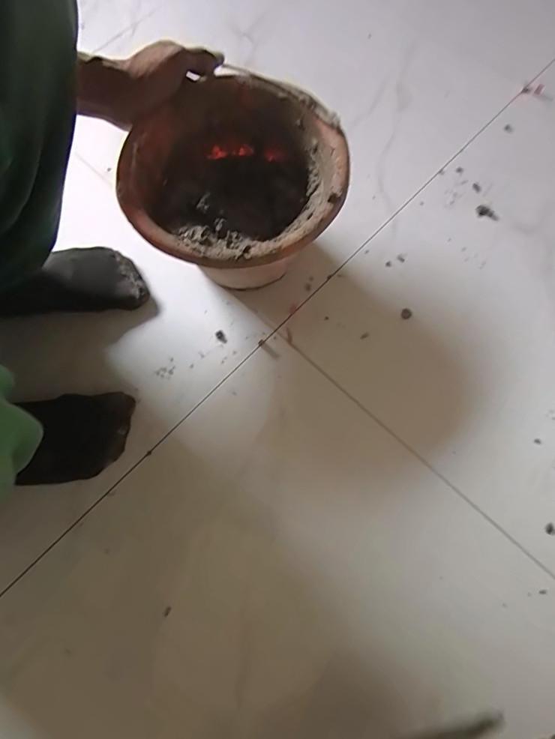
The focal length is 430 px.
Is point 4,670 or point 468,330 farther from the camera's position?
point 468,330

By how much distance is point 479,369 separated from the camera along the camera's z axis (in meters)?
0.606

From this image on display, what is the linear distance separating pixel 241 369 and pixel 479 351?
1.107 feet

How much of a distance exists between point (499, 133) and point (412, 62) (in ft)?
1.250

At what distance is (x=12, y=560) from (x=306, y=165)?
653mm

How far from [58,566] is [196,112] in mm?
632

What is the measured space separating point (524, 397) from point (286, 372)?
0.325 m

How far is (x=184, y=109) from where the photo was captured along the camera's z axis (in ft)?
1.843

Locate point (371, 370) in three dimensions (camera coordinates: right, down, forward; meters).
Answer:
(0.146, 0.002, 0.664)

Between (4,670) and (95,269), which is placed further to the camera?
(95,269)

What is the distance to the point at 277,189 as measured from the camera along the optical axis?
0.586 meters

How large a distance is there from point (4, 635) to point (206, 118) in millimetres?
681

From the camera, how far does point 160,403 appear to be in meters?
0.571

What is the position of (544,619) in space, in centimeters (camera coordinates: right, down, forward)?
(30.4, 28.4, 48.7)

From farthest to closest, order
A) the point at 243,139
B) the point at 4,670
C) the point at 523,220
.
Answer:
the point at 523,220
the point at 243,139
the point at 4,670

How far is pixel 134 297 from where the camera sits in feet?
1.951

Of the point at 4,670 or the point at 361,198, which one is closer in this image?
the point at 4,670

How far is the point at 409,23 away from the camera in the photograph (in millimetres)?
929

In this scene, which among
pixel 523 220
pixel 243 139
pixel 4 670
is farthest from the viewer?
pixel 523 220

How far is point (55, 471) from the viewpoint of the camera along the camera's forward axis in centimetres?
53.2

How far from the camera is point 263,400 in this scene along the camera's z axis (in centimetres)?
57.4

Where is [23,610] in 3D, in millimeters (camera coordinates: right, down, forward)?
(-309, 294, 521)

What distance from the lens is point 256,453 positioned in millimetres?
563
